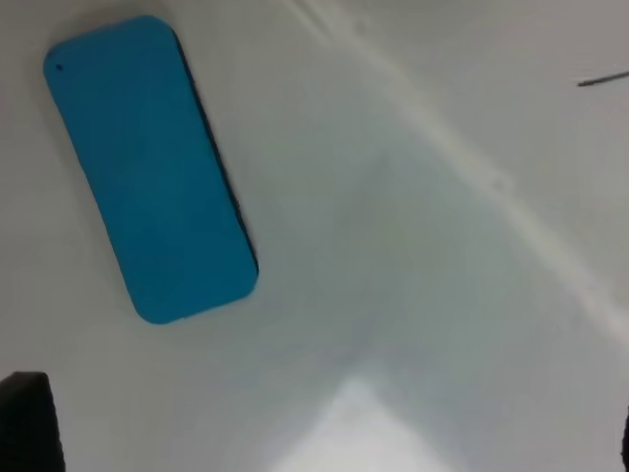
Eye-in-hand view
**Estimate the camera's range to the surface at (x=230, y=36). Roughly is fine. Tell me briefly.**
The distance between the lens and the surface at (x=230, y=36) is 0.32 metres.

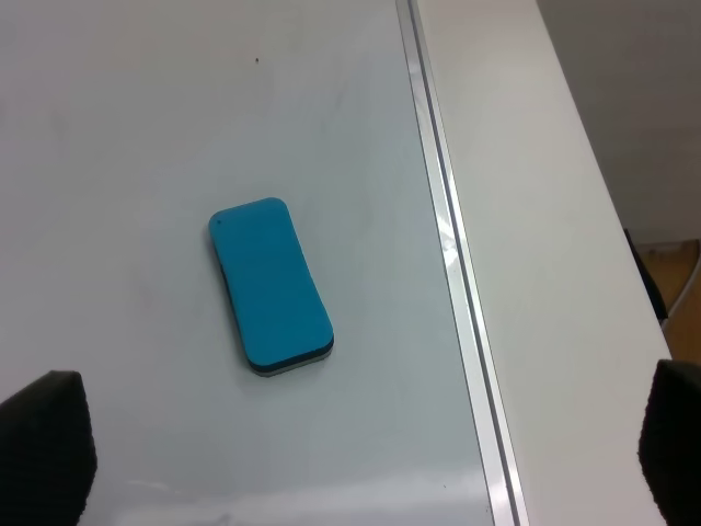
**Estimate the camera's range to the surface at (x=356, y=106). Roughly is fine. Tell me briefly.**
The distance between the lens and the surface at (x=356, y=106) is 0.55 metres.

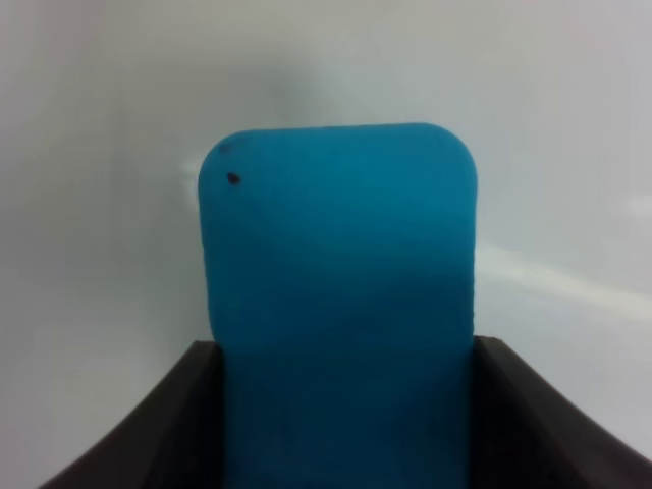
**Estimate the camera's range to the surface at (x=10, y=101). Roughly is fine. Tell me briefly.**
The distance between the lens and the surface at (x=10, y=101) is 0.23 metres.

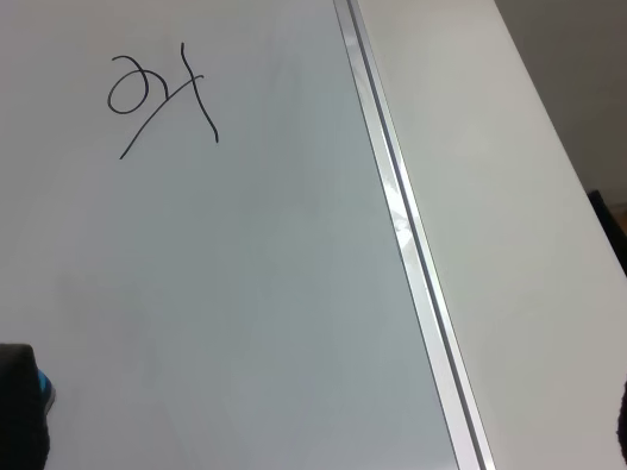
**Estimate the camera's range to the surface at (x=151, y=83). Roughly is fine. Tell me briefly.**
The distance between the lens and the surface at (x=151, y=83) is 0.56 metres.

